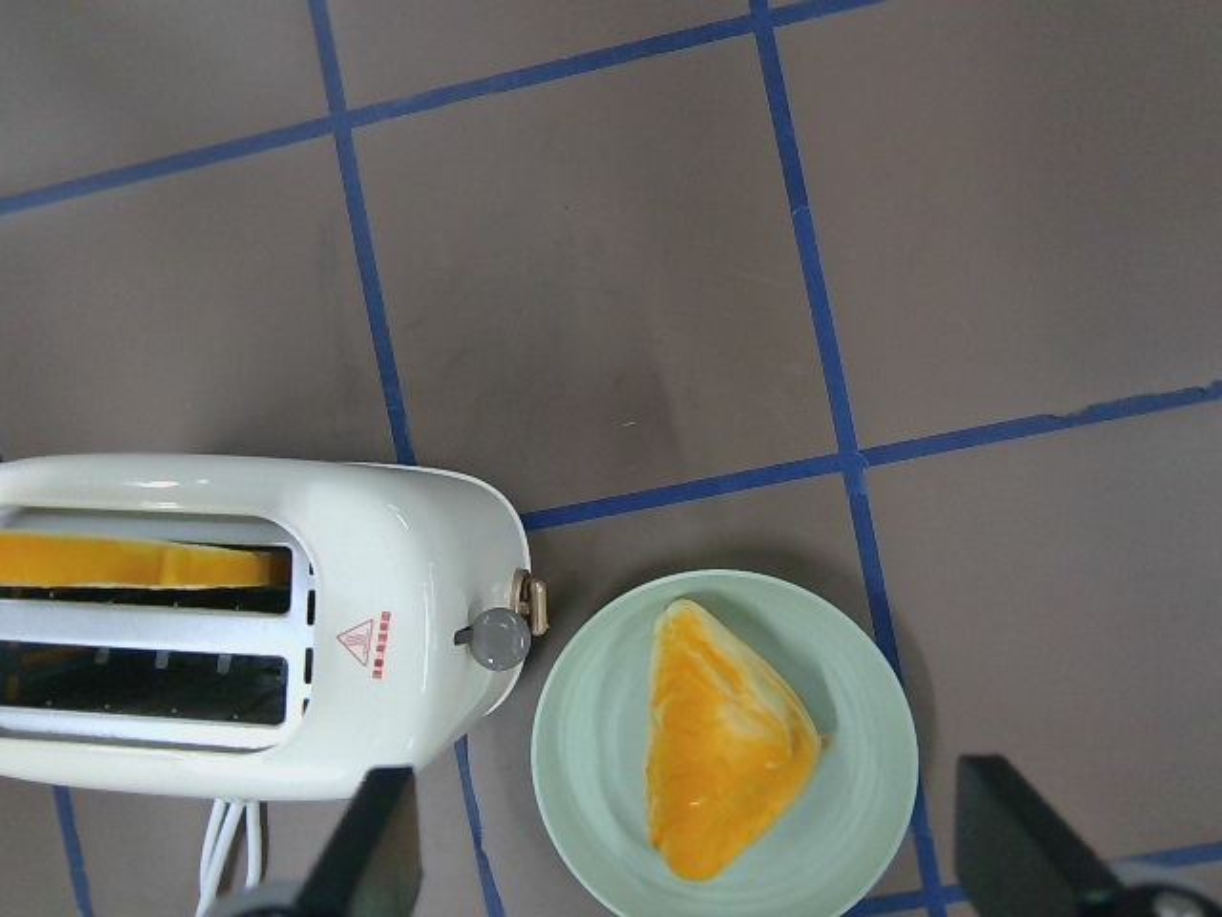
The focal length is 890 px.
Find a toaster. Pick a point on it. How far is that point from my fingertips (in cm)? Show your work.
Where the fingertips would meet: pixel (680, 778), depth ≈ 16.0 cm
Toaster: pixel (337, 669), depth ≈ 33.0 cm
Ahead = object depth - fingertip depth = 33.0 - 16.0 = 17.0 cm
Right of the fingertips ≈ -11.5 cm
Down from the fingertips ≈ 2.1 cm
Total distance = √(ahead² + right² + down²) = √(17.0² + (-11.5)² + 2.1²) = 20.6 cm
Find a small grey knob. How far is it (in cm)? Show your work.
Position in the image: (499, 635)
Edges: (474, 658), (522, 619)
Size in pixels = √((522 - 474)² + (658 - 619)²) = 62 px
Real size ≈ 2.4 cm
Depth = focal length × real size / size in pixels = 890 × 2.4 / 62 = 34.5 cm
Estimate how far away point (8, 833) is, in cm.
52.8
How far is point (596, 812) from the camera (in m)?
0.487
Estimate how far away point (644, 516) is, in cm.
48.7
